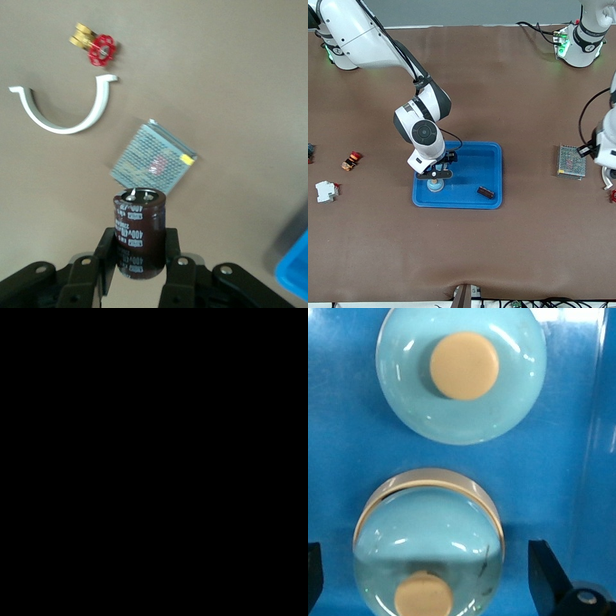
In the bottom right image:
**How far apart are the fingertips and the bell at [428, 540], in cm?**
4.5 centimeters

